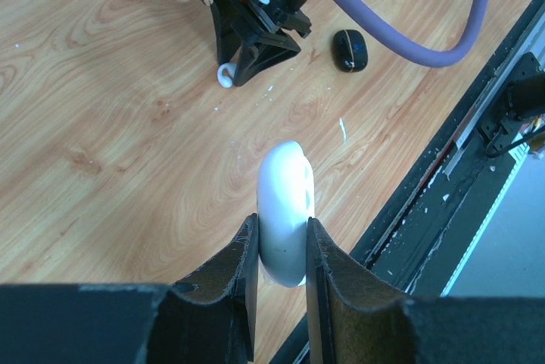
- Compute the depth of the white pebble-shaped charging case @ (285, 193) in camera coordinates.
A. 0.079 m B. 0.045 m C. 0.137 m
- C
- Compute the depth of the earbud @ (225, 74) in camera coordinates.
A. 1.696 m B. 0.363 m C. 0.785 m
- B
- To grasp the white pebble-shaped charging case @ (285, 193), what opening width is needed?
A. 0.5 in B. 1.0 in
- B
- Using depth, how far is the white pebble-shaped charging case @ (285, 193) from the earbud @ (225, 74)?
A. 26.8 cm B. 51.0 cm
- A
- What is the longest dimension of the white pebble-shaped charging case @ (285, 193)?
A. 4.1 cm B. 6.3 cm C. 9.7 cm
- B
